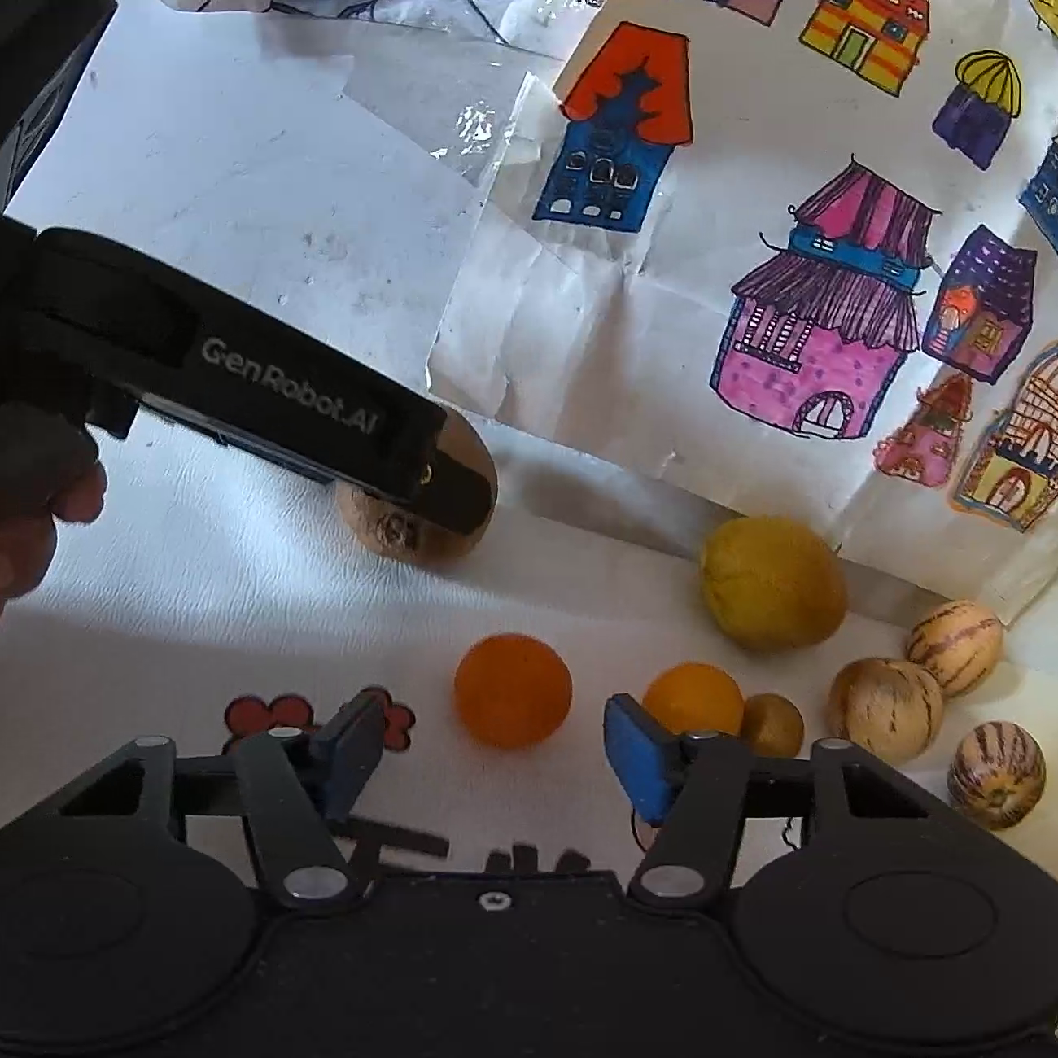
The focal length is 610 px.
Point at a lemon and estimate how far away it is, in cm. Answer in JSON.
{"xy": [771, 583], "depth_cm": 20.7}
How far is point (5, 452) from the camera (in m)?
0.084
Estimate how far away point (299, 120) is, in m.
0.166
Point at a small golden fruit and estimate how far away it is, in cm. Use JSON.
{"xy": [774, 723], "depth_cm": 17.9}
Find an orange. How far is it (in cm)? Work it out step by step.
Position in the image: (513, 690)
Edges: (452, 692), (573, 692)
Span in pixels = 573 - 452 = 121 px
True span: about 3.4 cm
Distance from the camera = focal length * true span / span in pixels = 610 * 3.4 / 121 = 17.1 cm
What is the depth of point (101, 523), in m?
0.186
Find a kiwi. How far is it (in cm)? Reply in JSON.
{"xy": [400, 534], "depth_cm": 19.1}
